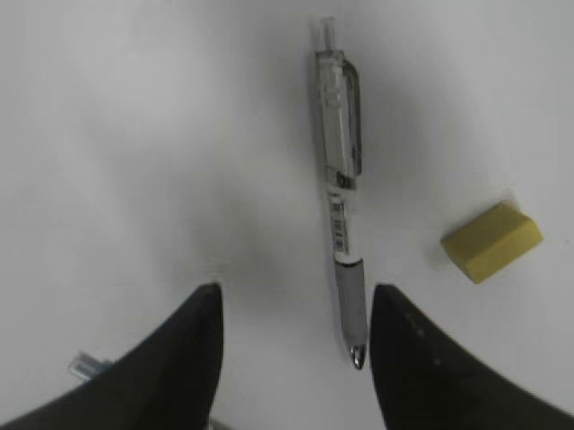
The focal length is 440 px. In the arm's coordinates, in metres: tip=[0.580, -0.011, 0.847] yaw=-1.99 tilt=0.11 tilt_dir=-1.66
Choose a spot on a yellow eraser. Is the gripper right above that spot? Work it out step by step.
Yellow eraser: at (492, 240)
Going straight down, the gripper lands at: (277, 231)
Error right in the picture ≈ 0.086 m
Error up in the picture ≈ -0.001 m
Picture right, in the arm's axes = (cos(yaw), sin(yaw)) = (cos(-1.99), sin(-1.99)) = (-0.407, -0.913)
Picture up, in the arm's axes = (-sin(yaw), cos(yaw)) = (0.913, -0.407)
Move = error right × picture right + error up × picture up = 0.086 × (-0.407, -0.913) + (-0.001) × (0.913, -0.407) = (-0.036, -0.078) m
New position = tip + move = (0.580, -0.011) + (-0.036, -0.078) = (0.544, -0.089) m
Length of the move = √((-0.036)² + (-0.078)²) = 0.086 m
Lined up (within 0.02 m)? 0.086 ≥ 0.02, so no
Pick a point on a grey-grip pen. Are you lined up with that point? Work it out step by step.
Grey-grip pen: at (343, 192)
Going straight down, the gripper lands at: (277, 231)
Error right in the picture ≈ 0.026 m
Error up in the picture ≈ 0.018 m
Picture right, in the arm's axes = (cos(yaw), sin(yaw)) = (cos(-1.99), sin(-1.99)) = (-0.407, -0.913)
Picture up, in the arm's axes = (-sin(yaw), cos(yaw)) = (0.913, -0.407)
Move = error right × picture right + error up × picture up = 0.026 × (-0.407, -0.913) + 0.018 × (0.913, -0.407) = (0.006, -0.031) m
New position = tip + move = (0.580, -0.011) + (0.006, -0.031) = (0.586, -0.042) m
Length of the move = √(0.006² + (-0.031)²) = 0.032 m
Lined up (within 0.02 m)? 0.032 ≥ 0.02, so no
